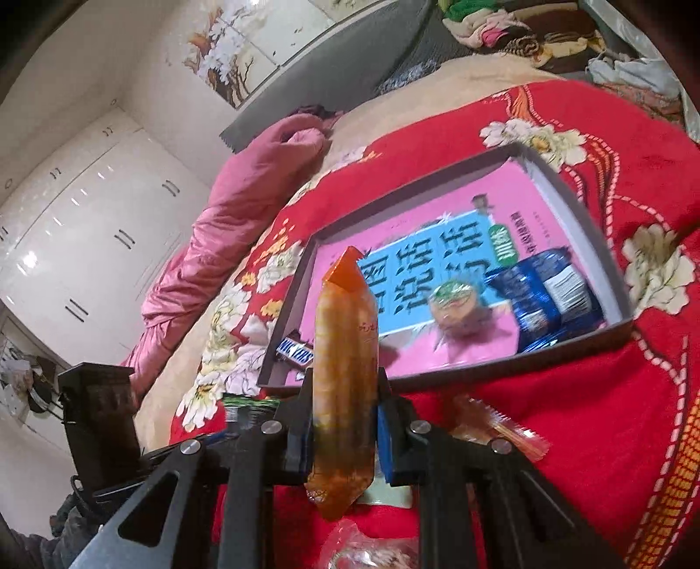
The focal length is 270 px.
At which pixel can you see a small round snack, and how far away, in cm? (455, 307), 16.0 cm
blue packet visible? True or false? true
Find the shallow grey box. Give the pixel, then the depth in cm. (285, 315), 29.9 cm
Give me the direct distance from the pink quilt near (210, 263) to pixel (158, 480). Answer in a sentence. The straight-line distance between the pink quilt near (210, 263) and pixel (158, 480) is 75.0 cm.
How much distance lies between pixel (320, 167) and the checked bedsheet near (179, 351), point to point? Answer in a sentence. I don't see a checked bedsheet.
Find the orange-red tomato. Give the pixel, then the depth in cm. I can't find the orange-red tomato in this picture.
